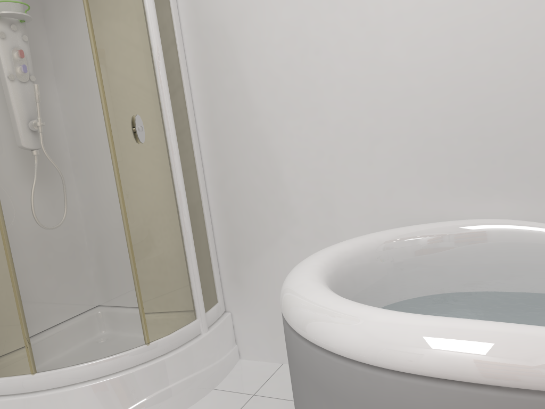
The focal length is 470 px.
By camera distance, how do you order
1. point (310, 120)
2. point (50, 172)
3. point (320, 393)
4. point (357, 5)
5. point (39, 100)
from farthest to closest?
point (50, 172) → point (39, 100) → point (310, 120) → point (357, 5) → point (320, 393)

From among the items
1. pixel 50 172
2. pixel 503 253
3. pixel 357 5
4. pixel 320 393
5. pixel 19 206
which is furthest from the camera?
pixel 50 172

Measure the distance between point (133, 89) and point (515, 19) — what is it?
134cm

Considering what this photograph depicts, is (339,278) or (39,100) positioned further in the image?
(39,100)

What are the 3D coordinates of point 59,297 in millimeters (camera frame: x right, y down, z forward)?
(-1101, 480, 2437)

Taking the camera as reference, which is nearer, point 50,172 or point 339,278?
point 339,278

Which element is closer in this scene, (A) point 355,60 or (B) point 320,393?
(B) point 320,393

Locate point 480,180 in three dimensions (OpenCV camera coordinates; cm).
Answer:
(72, -8, 165)

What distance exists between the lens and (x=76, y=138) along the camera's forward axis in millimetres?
2501

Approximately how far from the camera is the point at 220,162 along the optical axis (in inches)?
83.7

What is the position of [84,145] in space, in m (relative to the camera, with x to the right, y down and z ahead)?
(-0.99, -0.31, 2.48)

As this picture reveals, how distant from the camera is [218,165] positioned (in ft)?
7.00

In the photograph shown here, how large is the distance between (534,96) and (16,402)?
6.73ft

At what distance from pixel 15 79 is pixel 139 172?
32.7 inches

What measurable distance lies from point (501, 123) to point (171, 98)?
1.26 metres

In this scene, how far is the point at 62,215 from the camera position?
8.15 feet

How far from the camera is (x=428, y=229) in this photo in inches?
62.2

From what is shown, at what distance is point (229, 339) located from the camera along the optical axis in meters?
2.20

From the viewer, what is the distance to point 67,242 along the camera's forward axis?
8.21 feet

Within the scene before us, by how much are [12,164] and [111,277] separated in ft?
2.49

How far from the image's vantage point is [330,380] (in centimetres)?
93

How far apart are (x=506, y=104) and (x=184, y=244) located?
4.31ft

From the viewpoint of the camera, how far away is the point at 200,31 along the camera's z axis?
2.06m
